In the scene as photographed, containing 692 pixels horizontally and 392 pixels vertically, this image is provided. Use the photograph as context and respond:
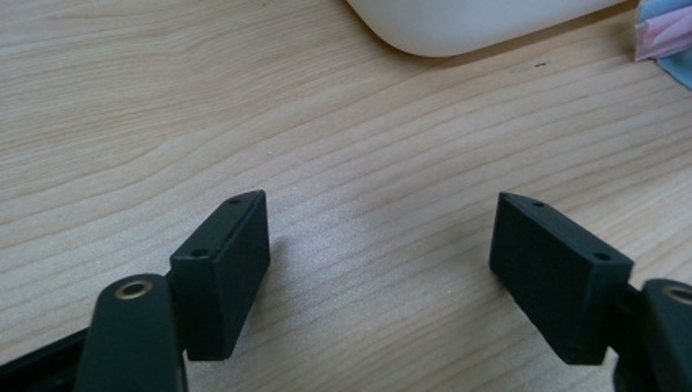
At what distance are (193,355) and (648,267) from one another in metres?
0.126

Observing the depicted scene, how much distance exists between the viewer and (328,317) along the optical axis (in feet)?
0.321

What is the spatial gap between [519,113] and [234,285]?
4.73 inches

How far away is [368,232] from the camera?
110 millimetres

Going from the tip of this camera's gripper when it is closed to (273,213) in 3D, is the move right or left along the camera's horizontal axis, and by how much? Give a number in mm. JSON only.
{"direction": "left", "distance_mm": 33}

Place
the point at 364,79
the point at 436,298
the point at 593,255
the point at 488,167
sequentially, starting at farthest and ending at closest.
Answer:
the point at 364,79 > the point at 488,167 > the point at 436,298 > the point at 593,255

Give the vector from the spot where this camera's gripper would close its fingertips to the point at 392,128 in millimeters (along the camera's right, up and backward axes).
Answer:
(7, 31, -18)

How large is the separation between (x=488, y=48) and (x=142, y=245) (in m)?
0.154

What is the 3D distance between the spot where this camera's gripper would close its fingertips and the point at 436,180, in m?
0.025

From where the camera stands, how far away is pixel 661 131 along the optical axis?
13.0cm

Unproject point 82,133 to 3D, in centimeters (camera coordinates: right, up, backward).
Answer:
(-9.6, 2.3, -12.9)

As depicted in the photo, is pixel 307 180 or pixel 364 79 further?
pixel 364 79

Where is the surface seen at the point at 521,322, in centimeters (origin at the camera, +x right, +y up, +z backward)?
(4.9, -3.5, -9.7)

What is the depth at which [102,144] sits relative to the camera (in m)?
0.126

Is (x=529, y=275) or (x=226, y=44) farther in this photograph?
(x=226, y=44)

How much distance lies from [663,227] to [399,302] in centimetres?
8.9

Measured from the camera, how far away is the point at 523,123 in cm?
13.2

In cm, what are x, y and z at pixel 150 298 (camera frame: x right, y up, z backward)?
(-3.4, -1.8, -6.1)

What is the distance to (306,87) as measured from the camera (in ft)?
0.461

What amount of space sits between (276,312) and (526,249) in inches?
2.60

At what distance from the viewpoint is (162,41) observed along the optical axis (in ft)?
0.504

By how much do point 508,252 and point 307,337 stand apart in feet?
0.184

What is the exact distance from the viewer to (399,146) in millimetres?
127

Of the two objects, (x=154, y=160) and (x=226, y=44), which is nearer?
(x=154, y=160)

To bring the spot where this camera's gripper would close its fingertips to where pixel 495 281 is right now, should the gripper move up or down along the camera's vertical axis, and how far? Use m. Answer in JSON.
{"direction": "down", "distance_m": 0.019}

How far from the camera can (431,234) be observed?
0.110m

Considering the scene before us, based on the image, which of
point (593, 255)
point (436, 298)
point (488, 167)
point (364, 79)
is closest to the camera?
point (593, 255)
